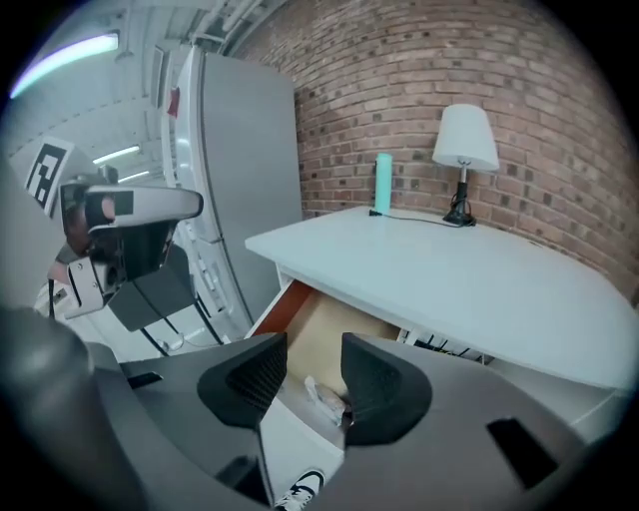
**Which is further into the scene, the surface at (304, 125) or the teal bottle?**
The surface at (304, 125), it's more distant.

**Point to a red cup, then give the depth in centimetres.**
This image doesn't seem to have a red cup in it.

